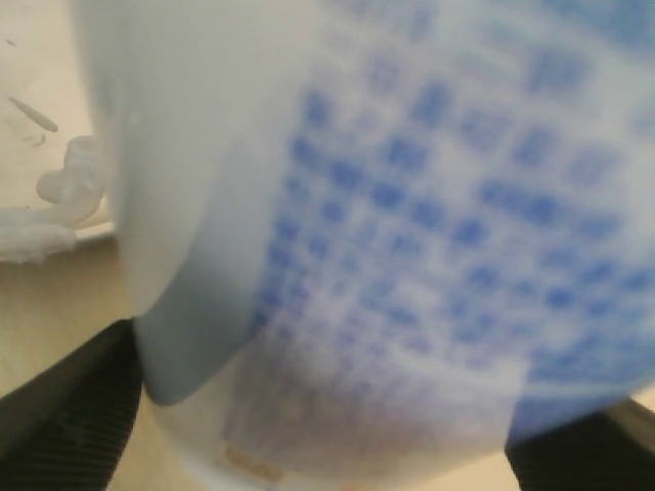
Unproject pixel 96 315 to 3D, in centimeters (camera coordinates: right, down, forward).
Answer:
(-6.1, 2.4, 13.6)

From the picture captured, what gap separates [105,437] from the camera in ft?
0.238

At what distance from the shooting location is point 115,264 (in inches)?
5.62

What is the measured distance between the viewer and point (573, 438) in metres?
0.075

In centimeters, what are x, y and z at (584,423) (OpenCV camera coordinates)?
(4.0, 3.0, 7.8)

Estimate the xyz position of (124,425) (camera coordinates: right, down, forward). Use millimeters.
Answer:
(-31, 31, 78)

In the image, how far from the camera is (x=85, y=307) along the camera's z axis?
0.446 feet

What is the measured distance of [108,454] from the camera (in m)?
0.070

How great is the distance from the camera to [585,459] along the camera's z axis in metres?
0.070

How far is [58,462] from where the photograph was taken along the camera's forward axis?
6.4cm

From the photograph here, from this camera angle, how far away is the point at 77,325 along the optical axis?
13.2 cm

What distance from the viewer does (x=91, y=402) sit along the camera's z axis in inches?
3.19
